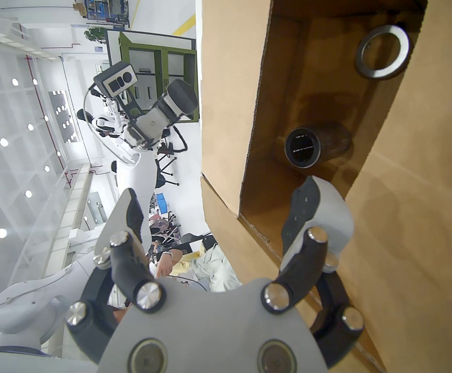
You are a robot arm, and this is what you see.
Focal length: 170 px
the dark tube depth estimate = 186 mm
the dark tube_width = 48 mm
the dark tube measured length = 84 mm
